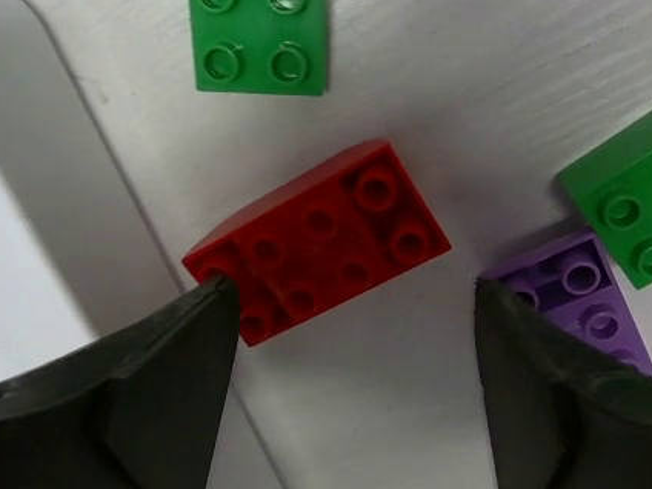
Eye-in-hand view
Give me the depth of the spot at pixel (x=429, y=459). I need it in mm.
208mm

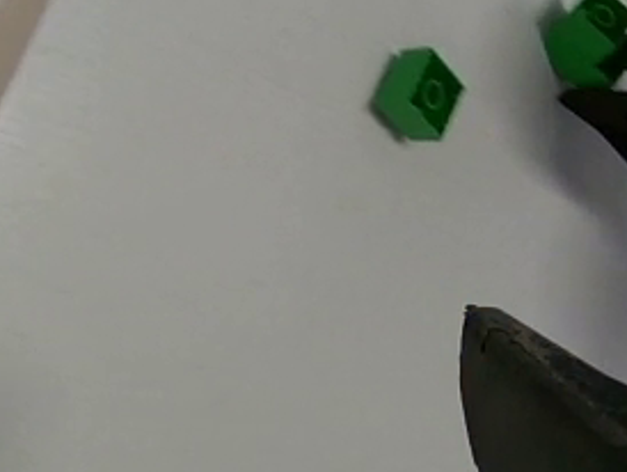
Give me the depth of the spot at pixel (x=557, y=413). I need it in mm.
105mm

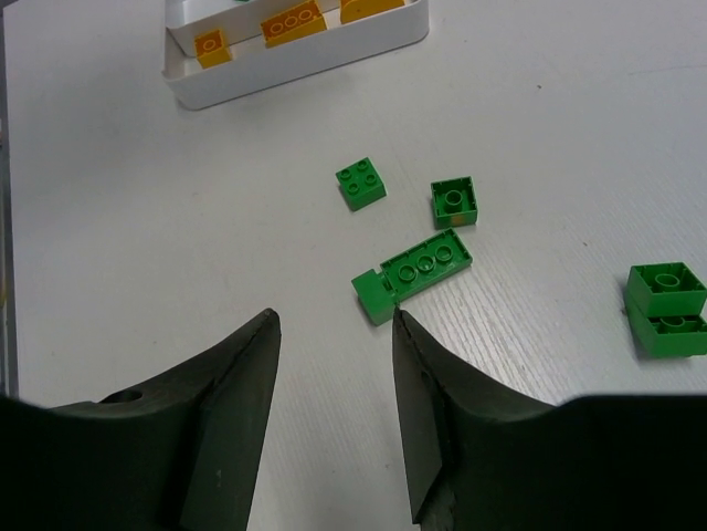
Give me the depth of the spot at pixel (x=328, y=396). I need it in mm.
322mm

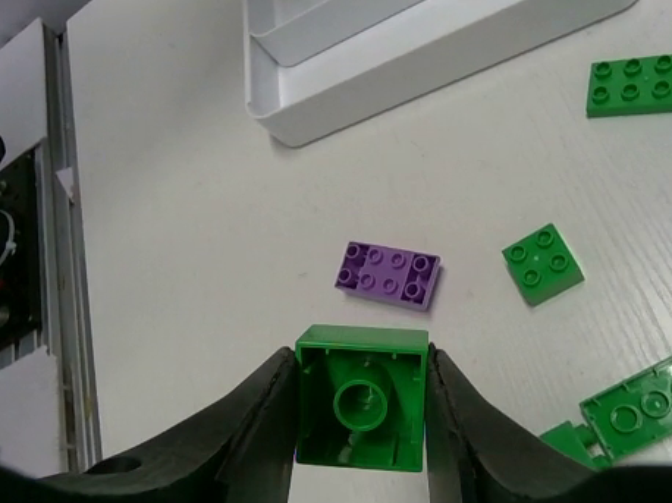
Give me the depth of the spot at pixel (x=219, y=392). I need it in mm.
404mm

